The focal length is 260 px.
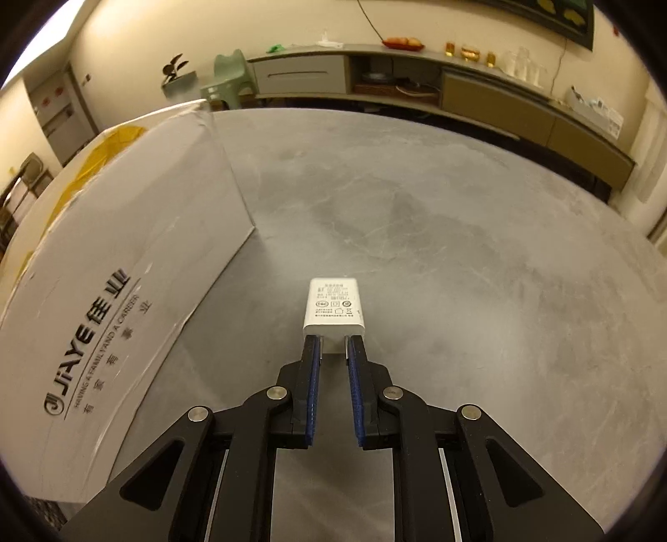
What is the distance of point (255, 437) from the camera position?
0.179 ft

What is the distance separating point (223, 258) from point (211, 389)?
0.10 meters

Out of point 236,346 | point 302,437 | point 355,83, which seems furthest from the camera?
point 355,83

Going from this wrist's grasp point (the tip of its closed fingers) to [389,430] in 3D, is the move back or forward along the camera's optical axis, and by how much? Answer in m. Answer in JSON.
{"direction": "back", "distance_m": 0.067}

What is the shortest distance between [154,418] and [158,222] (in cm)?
13.1

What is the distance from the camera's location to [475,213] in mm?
200

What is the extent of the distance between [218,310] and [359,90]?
1419 mm

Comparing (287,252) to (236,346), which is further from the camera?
(287,252)

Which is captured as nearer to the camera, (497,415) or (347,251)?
(497,415)

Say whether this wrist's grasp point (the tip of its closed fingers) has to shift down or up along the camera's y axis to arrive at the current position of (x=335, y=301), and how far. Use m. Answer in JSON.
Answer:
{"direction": "up", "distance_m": 0.023}

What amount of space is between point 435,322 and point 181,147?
0.18 metres

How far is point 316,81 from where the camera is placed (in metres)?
1.12

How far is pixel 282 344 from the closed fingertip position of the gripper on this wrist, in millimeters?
39

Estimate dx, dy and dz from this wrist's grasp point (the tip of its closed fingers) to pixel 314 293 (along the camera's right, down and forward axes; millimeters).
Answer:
(-10, -27, 11)

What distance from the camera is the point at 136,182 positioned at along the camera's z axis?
0.10 meters

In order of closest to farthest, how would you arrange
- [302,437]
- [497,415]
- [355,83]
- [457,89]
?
[302,437] < [497,415] < [457,89] < [355,83]

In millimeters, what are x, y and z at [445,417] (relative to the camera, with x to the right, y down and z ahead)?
(34, 42, 63)

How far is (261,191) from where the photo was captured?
24.0 cm

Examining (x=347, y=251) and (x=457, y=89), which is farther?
(x=457, y=89)

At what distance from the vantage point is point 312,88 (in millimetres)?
1166

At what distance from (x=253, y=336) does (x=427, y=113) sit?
1.50m

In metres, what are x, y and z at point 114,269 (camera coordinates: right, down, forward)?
(-0.113, -0.003, 0.100)

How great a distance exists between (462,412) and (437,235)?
0.15 meters

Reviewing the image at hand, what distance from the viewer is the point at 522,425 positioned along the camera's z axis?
0.10 meters

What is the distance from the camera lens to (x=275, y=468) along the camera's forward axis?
0.365 ft

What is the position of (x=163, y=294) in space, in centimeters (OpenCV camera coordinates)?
(-10.5, 1.2, 13.8)

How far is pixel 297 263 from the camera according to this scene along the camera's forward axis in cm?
18.6
